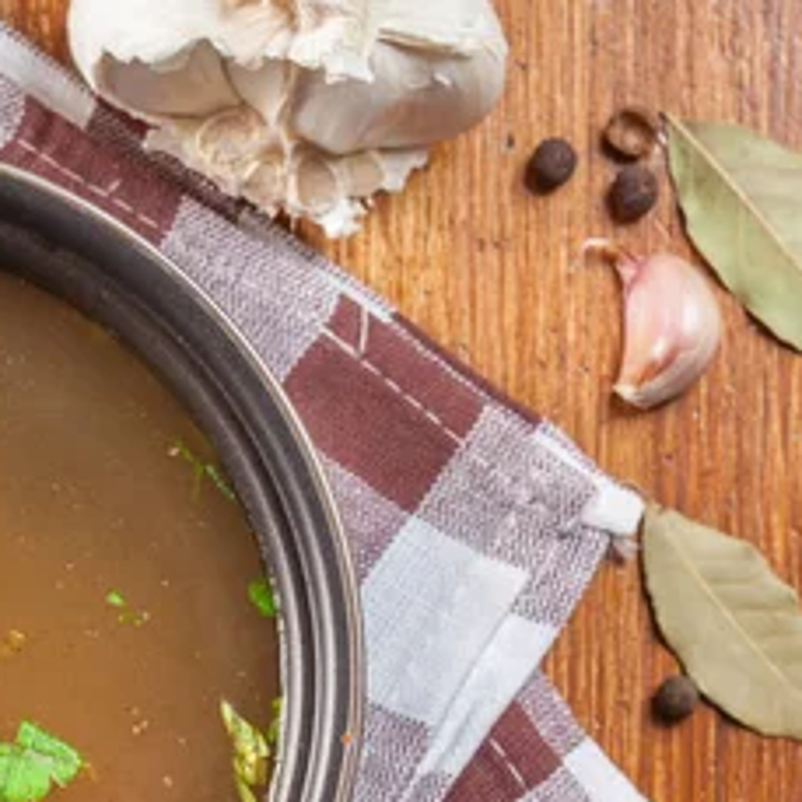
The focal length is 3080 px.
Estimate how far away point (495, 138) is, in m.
0.55
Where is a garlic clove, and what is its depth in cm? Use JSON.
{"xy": [660, 323], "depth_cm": 53.8}
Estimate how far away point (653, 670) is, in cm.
54.6
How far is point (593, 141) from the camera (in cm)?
54.7
